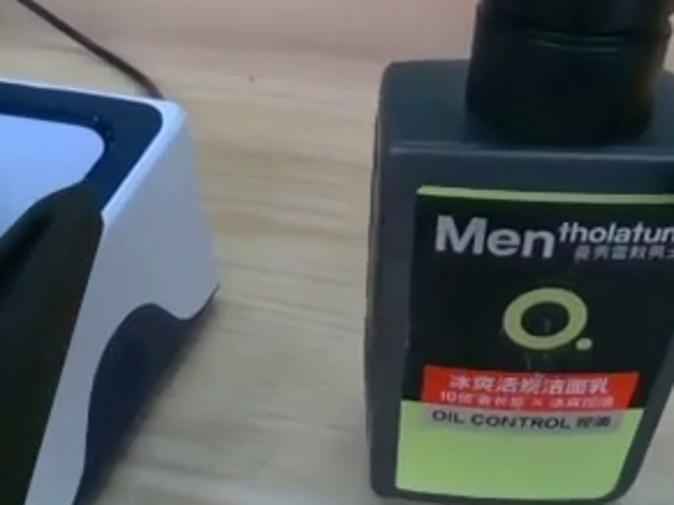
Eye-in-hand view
Q: checking depth order, the black pump bottle at column 547, row 318 or the point at column 223, row 82 nearer the camera?
A: The black pump bottle at column 547, row 318
Q: Which is farther from the spot the photo was taken from, the point at column 93, row 103 or the point at column 411, row 297?
A: The point at column 93, row 103
Q: Say the depth of the point at column 279, row 216. In m, please.
A: 0.278 m
Q: Find out if the point at column 110, row 337 is farther than 0.4 m from the camera
A: No
Q: What's the depth of the point at column 438, row 478 in this frame, in m?
A: 0.175 m
Q: how far away is the point at column 251, row 471 from the camera in this shot
In m, please.
A: 0.194 m
